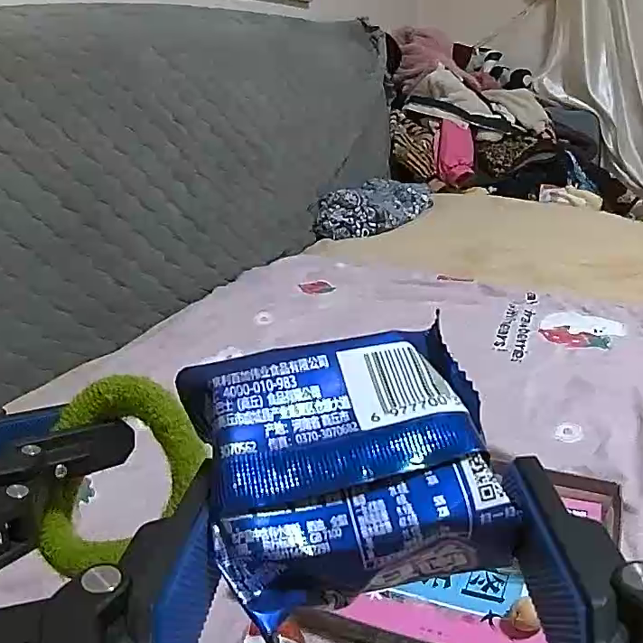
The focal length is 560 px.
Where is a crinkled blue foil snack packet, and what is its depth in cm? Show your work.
Pixel: (356, 478)
Endpoints: (212, 506), (478, 426)
Apparent span = sqrt((478 - 212)^2 + (506 - 426)^2) = 278 px
Physical span: about 5.4 cm
Distance = focal length * physical span / apparent span = 560 * 5.4 / 278 = 10.9 cm
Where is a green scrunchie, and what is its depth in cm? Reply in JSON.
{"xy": [115, 396], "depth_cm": 18.6}
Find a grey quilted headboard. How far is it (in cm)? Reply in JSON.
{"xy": [50, 176], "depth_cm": 74.6}
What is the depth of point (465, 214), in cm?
157.3
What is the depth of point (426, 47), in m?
1.931
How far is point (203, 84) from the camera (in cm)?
105.0
